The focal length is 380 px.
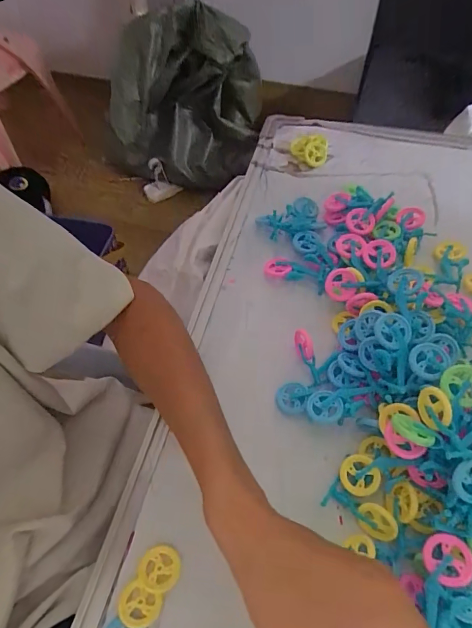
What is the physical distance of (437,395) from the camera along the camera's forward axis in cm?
25.7

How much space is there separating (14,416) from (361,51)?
1.215 meters

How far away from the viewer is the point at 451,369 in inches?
10.59

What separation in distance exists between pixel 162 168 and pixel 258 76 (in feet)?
1.241

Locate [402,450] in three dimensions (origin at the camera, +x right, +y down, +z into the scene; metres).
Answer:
(0.118, 0.097, 0.262)

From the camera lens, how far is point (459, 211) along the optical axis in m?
0.525

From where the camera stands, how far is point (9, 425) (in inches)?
12.44

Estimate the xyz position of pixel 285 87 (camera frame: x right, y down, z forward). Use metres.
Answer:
(0.149, -0.667, 1.164)

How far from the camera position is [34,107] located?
1470mm

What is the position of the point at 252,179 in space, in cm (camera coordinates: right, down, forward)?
(2.2, -17.0, 49.6)

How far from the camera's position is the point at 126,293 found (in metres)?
0.332

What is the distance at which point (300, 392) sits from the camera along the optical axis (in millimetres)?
329

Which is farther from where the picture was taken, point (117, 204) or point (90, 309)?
point (117, 204)

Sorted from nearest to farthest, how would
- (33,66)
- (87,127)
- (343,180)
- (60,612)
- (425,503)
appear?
1. (425,503)
2. (60,612)
3. (343,180)
4. (33,66)
5. (87,127)

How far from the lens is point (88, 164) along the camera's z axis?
143.4cm

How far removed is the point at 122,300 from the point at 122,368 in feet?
0.671

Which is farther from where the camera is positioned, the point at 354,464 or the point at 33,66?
the point at 33,66

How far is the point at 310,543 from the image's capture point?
0.661 feet

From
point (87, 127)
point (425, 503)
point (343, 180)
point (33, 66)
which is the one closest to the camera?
point (425, 503)

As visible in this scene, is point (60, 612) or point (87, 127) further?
point (87, 127)

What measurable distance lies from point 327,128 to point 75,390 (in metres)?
0.470

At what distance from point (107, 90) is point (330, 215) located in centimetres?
114.7

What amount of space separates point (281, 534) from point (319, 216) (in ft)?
1.134
